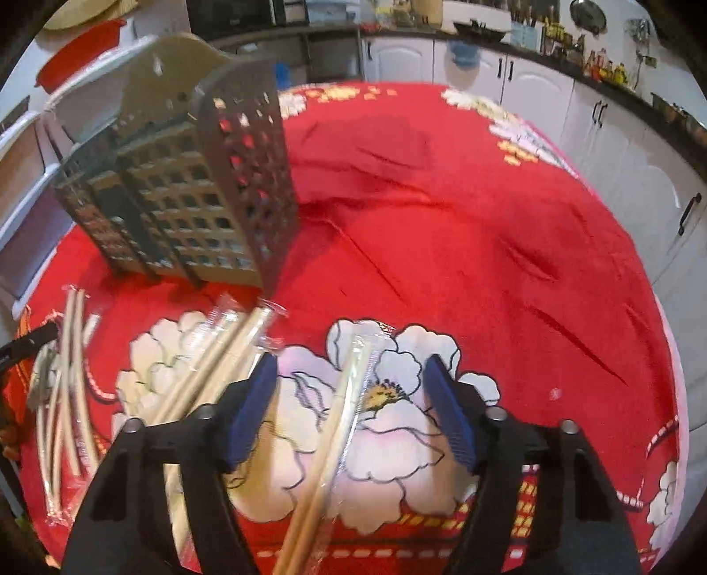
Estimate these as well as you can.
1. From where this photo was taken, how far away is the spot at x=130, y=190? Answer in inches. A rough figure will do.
4 in
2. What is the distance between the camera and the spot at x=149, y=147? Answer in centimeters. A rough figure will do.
8 cm
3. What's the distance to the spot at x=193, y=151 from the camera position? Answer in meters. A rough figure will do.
0.08 m
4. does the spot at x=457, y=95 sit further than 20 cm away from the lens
yes
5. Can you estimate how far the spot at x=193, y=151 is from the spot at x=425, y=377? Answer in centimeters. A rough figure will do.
13 cm
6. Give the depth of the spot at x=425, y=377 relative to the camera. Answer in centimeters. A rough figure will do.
11 cm
